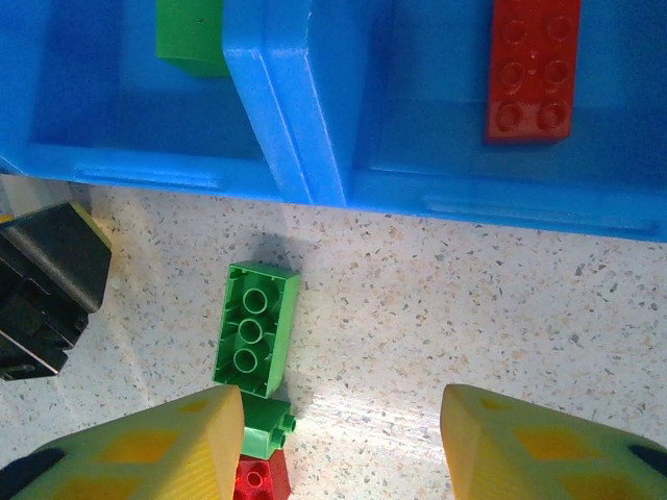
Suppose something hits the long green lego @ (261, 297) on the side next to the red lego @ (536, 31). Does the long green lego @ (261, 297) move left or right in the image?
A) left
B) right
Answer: A
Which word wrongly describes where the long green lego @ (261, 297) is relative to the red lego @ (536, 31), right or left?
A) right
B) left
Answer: A
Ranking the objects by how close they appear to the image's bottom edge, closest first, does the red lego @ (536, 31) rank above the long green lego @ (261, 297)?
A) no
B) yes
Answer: A
